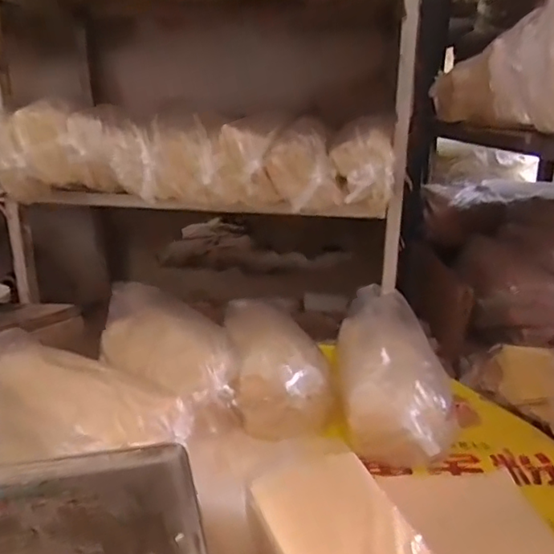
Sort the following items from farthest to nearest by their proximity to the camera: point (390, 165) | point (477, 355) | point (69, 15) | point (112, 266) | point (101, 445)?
point (112, 266) > point (69, 15) > point (477, 355) > point (390, 165) > point (101, 445)

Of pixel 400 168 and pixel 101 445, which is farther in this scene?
pixel 400 168

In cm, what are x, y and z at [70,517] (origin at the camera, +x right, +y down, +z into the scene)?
(-20.1, 23.4, 54.7)

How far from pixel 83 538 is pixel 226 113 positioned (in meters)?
1.22

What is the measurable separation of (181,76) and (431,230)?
78.7 centimetres

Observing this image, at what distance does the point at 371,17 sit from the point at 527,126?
582mm

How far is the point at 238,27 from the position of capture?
141.8 centimetres

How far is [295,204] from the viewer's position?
39.09 inches

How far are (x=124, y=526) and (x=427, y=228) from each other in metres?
1.17

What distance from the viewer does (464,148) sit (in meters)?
1.90

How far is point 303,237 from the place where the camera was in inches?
63.73

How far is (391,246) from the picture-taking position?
1071 mm

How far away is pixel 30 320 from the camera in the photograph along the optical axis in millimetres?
996

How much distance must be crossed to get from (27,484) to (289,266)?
3.544ft

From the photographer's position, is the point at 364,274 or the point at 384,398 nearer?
the point at 384,398

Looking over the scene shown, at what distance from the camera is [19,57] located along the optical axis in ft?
4.74

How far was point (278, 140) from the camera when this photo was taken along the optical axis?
1020 millimetres

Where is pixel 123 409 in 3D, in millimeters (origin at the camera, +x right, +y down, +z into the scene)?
(-186, 160, 682)

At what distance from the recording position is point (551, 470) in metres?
0.78

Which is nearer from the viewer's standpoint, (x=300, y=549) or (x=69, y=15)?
(x=300, y=549)

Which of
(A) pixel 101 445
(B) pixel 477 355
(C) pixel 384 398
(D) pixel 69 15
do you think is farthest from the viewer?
(D) pixel 69 15

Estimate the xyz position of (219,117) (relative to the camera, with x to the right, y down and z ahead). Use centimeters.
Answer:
(-15.6, -43.4, 153.2)

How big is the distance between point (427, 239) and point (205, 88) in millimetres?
728
